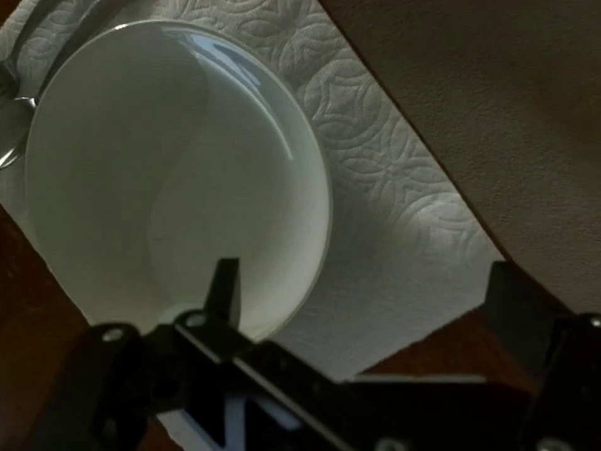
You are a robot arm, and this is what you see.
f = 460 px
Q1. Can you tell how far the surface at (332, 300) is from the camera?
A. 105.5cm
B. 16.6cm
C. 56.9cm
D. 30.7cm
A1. D. 30.7cm

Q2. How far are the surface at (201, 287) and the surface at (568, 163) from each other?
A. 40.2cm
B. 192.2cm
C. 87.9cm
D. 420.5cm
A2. C. 87.9cm

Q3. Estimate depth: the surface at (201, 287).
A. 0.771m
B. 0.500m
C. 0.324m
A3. C. 0.324m

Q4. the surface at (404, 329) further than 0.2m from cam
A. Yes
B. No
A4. A. Yes

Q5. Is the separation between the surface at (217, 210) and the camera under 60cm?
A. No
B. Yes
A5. B. Yes

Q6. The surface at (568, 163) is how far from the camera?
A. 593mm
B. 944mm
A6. B. 944mm

